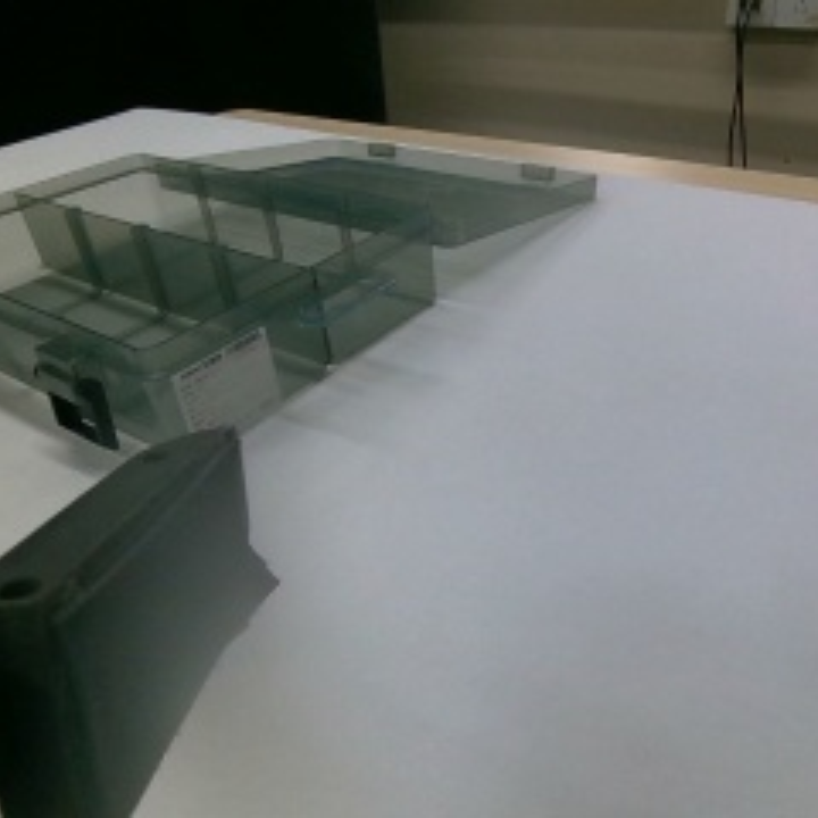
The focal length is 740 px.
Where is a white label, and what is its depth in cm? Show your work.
Location: (223, 386)
Endpoints: (183, 412), (269, 364)
Size in pixels = sqrt((269 - 183)^2 + (412 - 364)^2) = 98 px
Actual size: about 3.1 cm
Depth = focal length * actual size / size in pixels = 740 * 3.1 / 98 = 23.4 cm
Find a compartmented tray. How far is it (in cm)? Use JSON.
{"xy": [165, 284], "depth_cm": 30.2}
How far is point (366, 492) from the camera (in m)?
0.215
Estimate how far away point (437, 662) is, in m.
0.166
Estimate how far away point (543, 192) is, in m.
0.395
